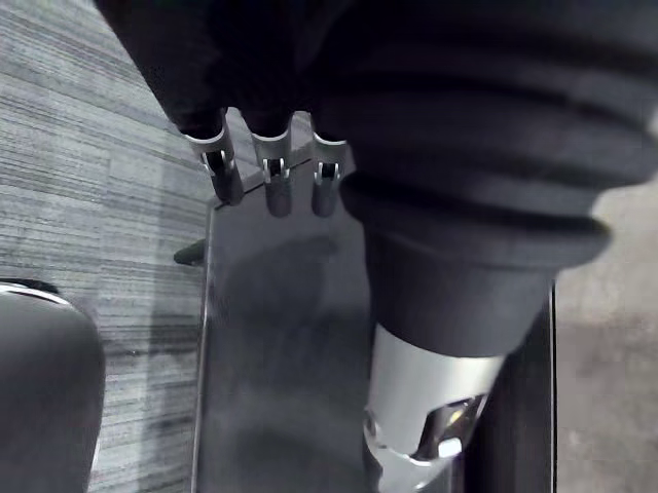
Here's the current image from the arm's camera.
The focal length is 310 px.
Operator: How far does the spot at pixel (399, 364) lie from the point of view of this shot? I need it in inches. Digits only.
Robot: 3.0
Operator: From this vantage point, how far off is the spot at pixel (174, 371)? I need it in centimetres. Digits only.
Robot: 58.4
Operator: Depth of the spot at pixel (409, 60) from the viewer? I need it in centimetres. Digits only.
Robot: 5.1
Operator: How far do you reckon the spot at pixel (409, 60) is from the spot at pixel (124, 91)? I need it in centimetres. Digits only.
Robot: 69.2
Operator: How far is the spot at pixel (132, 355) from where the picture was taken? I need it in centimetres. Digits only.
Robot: 54.2
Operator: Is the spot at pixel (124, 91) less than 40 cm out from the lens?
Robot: no
